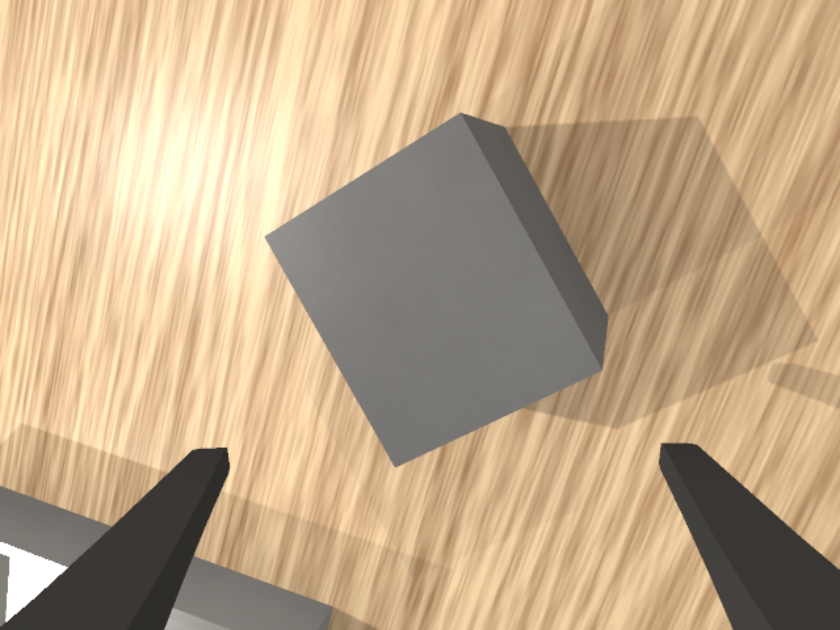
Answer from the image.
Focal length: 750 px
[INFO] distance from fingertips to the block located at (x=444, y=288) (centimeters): 5.8
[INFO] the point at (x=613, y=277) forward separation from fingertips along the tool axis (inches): 4.4
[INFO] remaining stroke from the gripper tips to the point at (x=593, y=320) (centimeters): 7.5
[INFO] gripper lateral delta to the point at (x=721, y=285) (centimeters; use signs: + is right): +8.6
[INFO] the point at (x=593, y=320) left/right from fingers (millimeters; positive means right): +42
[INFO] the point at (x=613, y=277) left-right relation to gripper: right
